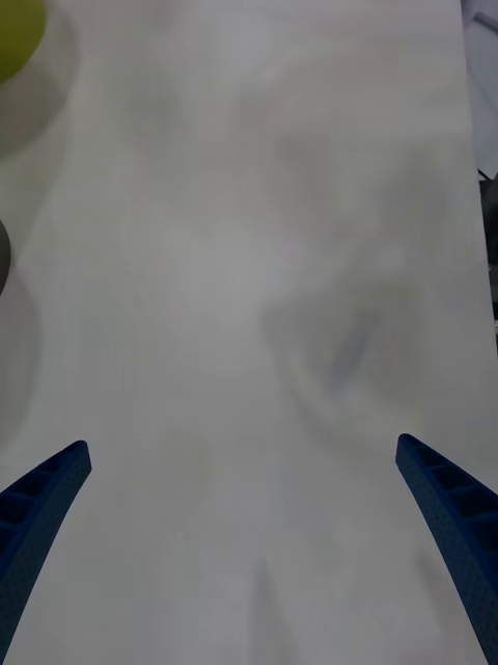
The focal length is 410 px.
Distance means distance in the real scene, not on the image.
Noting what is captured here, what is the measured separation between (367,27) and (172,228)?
26.4 centimetres

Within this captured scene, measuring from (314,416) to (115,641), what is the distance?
0.228 metres

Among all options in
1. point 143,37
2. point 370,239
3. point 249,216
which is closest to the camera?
point 370,239

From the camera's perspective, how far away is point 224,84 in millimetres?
394

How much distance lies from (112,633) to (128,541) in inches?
2.58

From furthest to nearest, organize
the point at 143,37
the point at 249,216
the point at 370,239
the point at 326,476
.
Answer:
the point at 143,37, the point at 249,216, the point at 370,239, the point at 326,476

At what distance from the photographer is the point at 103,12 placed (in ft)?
1.433

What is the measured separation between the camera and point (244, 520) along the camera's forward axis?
309 millimetres

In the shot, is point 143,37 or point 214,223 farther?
point 143,37

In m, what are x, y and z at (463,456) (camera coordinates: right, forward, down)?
(0.157, 0.295, 0.089)

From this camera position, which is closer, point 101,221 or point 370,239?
point 370,239

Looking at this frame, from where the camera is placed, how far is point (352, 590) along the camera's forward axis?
0.945ft

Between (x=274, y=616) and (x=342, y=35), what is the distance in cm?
50.1

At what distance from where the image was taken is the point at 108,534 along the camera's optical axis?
0.323 metres

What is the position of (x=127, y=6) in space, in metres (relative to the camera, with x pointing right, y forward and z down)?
(-0.129, 0.433, -0.351)

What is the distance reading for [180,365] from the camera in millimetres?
343

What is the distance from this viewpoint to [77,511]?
33.1 centimetres

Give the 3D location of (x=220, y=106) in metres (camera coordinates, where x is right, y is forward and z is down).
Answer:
(-0.026, 0.389, -0.219)

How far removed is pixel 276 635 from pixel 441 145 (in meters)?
0.407

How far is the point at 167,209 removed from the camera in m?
0.376

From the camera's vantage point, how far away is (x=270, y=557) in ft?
0.988

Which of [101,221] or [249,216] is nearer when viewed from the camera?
[249,216]

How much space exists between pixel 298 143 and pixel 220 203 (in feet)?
0.291
